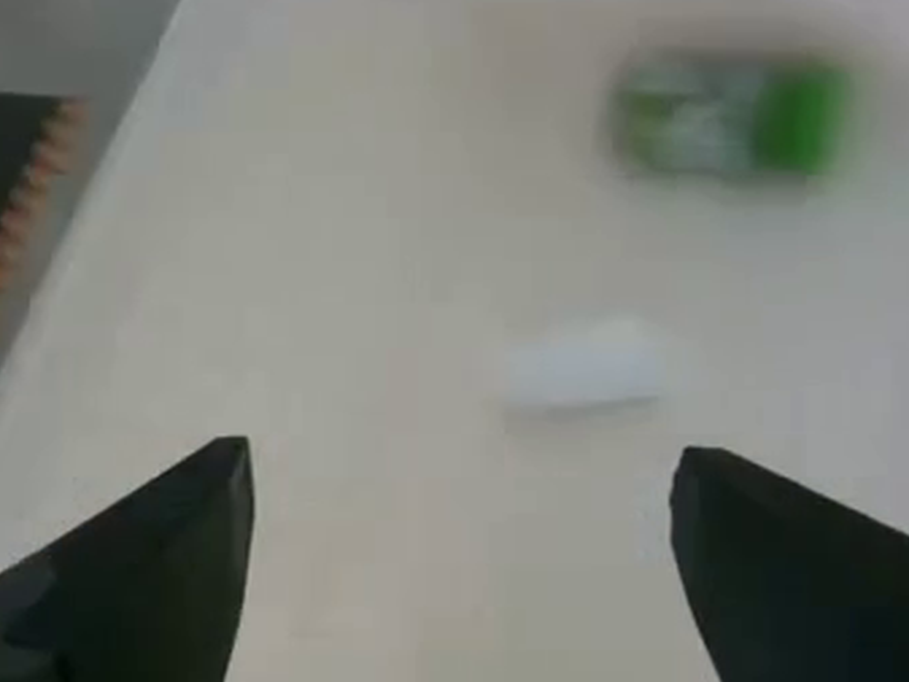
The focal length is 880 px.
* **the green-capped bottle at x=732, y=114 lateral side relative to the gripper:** right
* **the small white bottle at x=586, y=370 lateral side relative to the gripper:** right
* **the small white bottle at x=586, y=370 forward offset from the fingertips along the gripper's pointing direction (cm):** 31
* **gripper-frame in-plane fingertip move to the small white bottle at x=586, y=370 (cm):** right by 9; down by 12
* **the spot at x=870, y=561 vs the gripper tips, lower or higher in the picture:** lower
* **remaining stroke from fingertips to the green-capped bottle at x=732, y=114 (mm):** 319
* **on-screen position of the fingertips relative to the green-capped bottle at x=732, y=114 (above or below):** below
